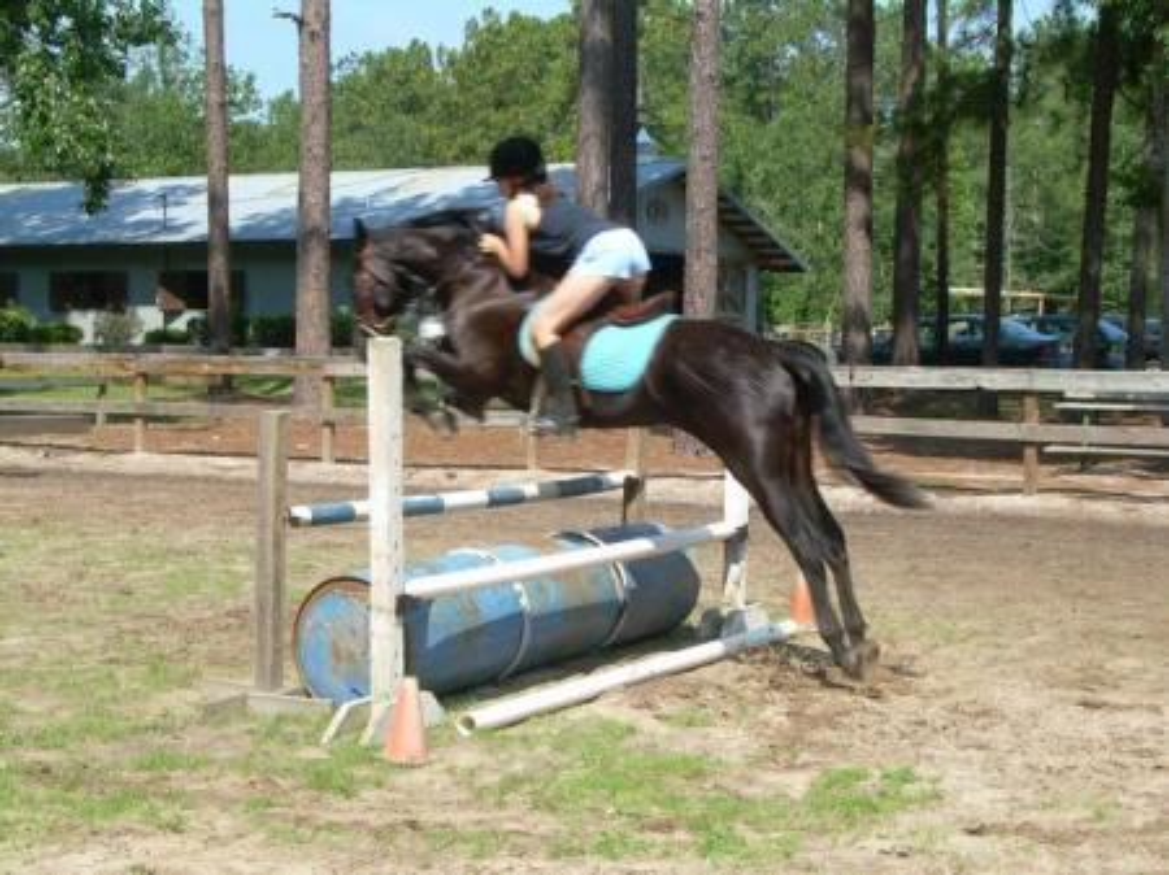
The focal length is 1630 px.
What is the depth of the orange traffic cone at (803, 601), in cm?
859.4
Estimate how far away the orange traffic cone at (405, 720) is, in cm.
587.1
